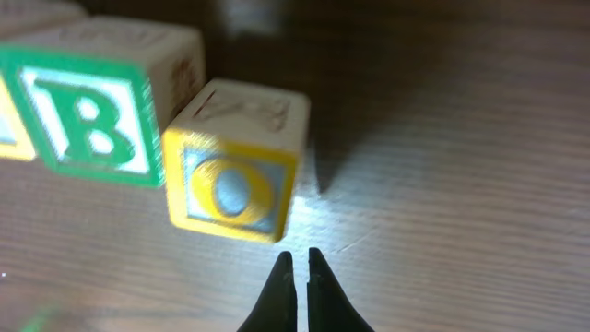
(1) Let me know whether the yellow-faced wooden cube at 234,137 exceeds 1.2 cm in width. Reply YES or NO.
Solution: YES
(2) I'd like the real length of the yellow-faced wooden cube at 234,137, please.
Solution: 4.1 cm
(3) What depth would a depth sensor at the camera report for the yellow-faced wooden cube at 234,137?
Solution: 6.2 cm
